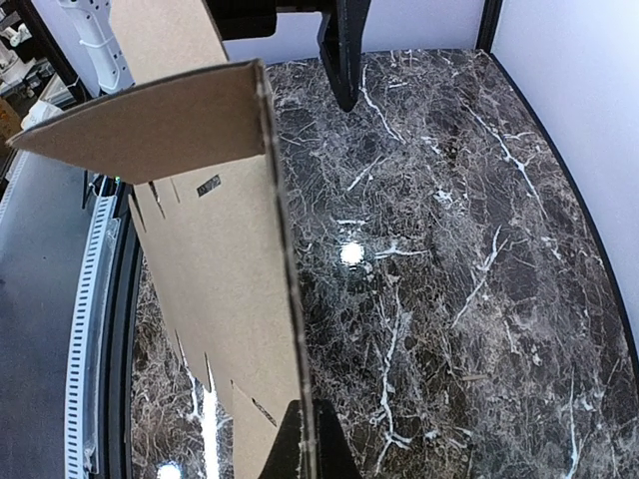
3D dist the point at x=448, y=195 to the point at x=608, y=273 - 11.4 in
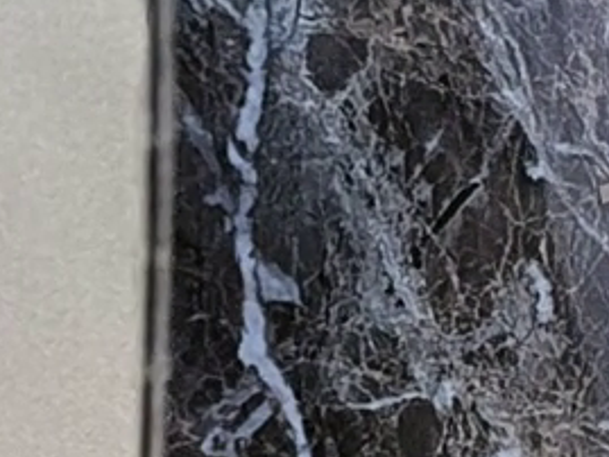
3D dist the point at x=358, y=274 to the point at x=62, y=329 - 3.5 in
